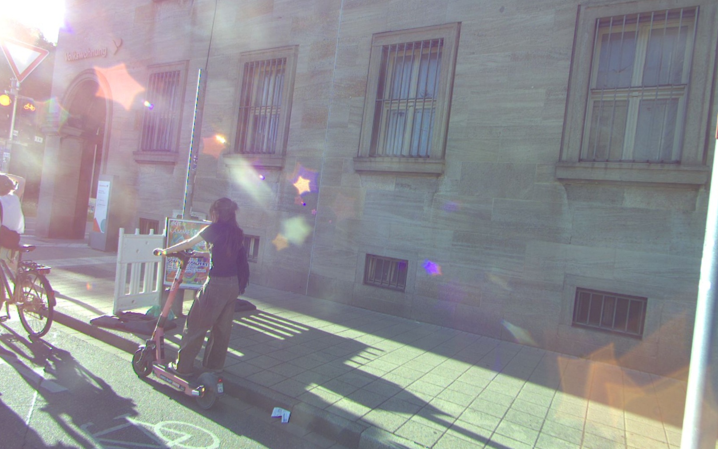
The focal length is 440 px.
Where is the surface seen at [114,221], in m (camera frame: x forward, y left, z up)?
(11.49, 6.53, 0.07)

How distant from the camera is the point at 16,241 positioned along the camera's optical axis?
4.62 meters

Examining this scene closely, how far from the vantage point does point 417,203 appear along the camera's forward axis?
7369 millimetres

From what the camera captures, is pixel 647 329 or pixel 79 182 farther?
pixel 79 182

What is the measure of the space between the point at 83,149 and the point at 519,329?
47.0 ft

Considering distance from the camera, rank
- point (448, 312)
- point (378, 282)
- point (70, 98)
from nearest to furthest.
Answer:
point (448, 312) < point (378, 282) < point (70, 98)

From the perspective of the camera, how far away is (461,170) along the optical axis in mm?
7047

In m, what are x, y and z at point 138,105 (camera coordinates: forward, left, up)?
(11.45, 5.82, 3.02)

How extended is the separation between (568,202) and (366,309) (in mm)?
3588

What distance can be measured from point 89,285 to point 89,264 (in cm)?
236

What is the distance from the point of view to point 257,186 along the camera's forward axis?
916 cm

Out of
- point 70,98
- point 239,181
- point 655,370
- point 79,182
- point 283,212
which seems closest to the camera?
point 655,370

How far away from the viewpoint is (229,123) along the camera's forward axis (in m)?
9.74

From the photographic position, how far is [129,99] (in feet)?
38.3

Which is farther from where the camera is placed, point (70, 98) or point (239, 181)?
point (70, 98)

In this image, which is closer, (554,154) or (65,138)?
(554,154)

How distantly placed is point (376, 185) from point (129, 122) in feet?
25.5

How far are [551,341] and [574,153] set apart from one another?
8.38 feet

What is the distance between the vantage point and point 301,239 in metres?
8.52

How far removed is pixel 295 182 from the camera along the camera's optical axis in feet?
28.4

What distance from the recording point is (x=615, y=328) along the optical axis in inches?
235

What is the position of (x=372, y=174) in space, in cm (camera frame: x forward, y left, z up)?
(781, -24, 85)

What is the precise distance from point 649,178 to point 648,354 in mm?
2168
